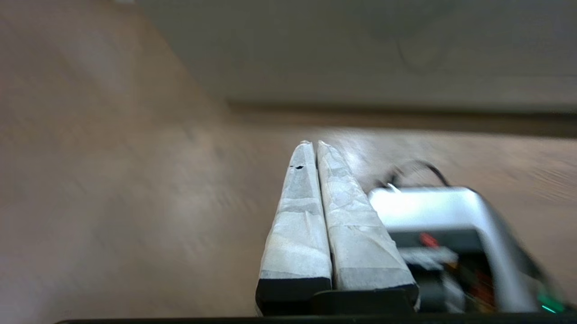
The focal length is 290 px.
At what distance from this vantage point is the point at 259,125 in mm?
944

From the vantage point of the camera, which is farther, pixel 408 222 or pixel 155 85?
pixel 155 85

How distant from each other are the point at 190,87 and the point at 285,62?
438 mm

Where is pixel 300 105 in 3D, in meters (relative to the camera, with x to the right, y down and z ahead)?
(0.044, -0.192, 0.943)

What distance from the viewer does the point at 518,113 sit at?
3.165 feet

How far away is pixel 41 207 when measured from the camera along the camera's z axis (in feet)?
3.026

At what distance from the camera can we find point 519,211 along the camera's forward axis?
942 millimetres

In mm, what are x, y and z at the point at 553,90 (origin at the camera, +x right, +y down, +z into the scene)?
(658, -186, 726)

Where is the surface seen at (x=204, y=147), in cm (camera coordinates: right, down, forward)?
(-26.1, -5.8, 93.7)

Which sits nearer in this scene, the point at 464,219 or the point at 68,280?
the point at 464,219

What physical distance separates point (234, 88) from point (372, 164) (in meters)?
0.480

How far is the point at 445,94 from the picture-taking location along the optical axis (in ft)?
2.643

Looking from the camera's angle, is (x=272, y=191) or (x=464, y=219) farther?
(x=272, y=191)

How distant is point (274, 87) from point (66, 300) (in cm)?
89.4

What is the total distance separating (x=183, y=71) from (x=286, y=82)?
1.324 feet

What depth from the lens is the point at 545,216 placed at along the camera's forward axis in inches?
37.14

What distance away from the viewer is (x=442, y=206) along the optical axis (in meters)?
0.687

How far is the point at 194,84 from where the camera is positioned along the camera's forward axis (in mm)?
956

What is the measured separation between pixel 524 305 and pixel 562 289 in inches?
16.47

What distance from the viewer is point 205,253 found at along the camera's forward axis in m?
0.910

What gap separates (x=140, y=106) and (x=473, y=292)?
106.7cm
